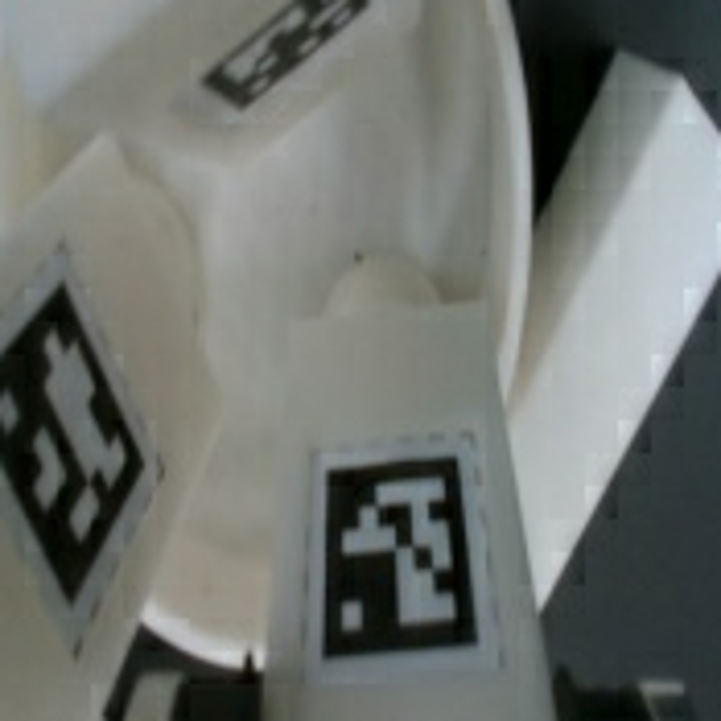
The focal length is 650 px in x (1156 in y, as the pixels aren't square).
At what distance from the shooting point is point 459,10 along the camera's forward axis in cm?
13.2

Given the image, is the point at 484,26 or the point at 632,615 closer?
the point at 484,26

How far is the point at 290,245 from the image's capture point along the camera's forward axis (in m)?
0.14

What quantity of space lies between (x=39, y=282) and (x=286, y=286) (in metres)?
0.06

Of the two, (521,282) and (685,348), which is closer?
(521,282)

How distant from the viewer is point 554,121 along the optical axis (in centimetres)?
14.5

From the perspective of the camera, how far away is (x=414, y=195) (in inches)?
5.59

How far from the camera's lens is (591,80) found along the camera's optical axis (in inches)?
5.64

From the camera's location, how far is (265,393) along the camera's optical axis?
15.1 cm

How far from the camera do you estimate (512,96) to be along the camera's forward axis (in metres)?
0.12

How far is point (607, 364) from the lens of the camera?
0.12 meters

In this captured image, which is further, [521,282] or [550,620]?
[550,620]

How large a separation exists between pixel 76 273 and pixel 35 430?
1.9cm

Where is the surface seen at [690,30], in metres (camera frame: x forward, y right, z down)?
(0.142, 0.071, -0.040)

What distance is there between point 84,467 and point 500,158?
8.0 centimetres

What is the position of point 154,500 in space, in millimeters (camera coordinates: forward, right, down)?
(111, -35, 13)

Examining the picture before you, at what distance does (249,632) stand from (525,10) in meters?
0.10

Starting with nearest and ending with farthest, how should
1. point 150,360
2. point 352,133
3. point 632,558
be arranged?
point 150,360
point 352,133
point 632,558

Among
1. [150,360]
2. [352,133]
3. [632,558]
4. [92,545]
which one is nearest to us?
[92,545]

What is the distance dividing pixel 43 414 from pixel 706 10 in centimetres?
13.7

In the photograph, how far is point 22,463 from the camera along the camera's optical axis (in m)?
0.09

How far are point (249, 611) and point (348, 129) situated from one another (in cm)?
6.5

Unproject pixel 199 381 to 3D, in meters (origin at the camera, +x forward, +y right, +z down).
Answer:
(0.128, -0.032, 0.002)
